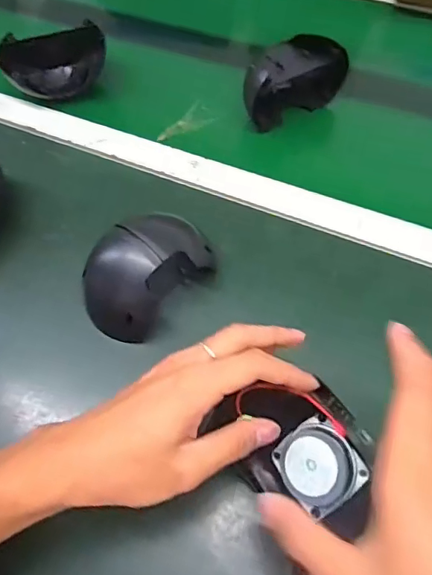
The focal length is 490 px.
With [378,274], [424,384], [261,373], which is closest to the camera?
[424,384]

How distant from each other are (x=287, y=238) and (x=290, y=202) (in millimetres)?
45

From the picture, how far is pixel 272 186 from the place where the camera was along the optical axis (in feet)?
1.731

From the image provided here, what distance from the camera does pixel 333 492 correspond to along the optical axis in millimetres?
347

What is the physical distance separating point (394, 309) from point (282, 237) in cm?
12.3

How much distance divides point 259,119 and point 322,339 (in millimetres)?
260

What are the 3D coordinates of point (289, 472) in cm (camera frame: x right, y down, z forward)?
(4.8, 11.8, 35.7)

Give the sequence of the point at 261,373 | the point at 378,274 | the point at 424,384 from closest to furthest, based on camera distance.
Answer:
the point at 424,384 → the point at 261,373 → the point at 378,274

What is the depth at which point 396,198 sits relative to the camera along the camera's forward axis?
40.69 inches

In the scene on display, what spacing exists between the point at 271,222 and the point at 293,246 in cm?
3.3

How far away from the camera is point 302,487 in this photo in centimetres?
35.2

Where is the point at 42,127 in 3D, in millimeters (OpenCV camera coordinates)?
(-221, -205, 581)

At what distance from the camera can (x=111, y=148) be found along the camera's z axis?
0.560 metres

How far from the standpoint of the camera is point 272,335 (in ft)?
1.181

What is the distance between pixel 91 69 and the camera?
1.864 ft

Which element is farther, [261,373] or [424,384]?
[261,373]

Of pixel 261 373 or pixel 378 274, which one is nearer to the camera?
pixel 261 373

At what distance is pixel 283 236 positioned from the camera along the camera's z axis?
48.9 centimetres

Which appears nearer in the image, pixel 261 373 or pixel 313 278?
pixel 261 373

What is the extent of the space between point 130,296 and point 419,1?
649 mm

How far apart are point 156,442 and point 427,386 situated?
0.152 m

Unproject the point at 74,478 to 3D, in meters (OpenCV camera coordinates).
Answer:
(-0.082, 0.105, 0.302)

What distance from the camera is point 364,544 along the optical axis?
25.6 centimetres
